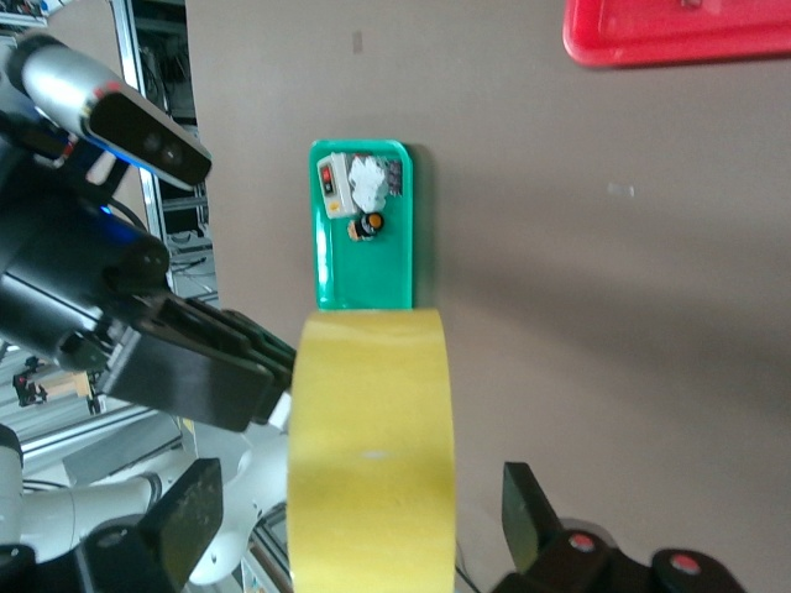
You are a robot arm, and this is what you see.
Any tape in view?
Yes.
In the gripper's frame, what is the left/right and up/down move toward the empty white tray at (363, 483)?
Not in the image.
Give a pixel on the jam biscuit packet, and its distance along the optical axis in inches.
Not in the image.
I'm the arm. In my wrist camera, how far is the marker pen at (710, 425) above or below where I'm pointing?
Not in the image.
